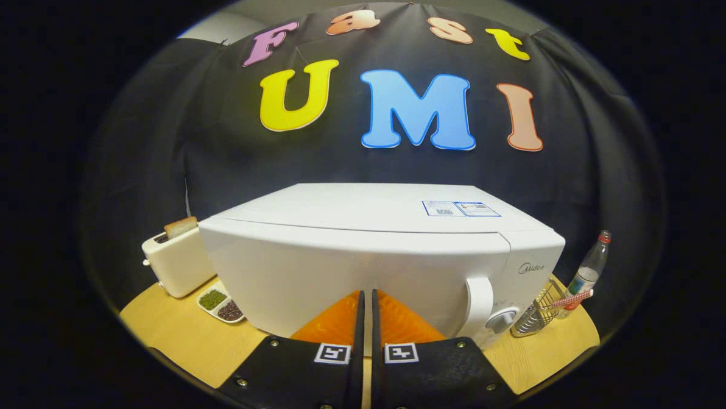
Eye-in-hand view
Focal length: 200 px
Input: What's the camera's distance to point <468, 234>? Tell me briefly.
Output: 0.134 m.
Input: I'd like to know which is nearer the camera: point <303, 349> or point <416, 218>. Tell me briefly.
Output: point <303, 349>
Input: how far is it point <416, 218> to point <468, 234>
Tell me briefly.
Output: The distance is about 0.051 m.
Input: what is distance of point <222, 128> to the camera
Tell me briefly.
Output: The camera is 0.596 m from point <222, 128>.
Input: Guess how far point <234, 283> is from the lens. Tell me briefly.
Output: 0.186 m, roughly.
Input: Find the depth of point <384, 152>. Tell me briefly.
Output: The camera is 0.556 m from point <384, 152>.
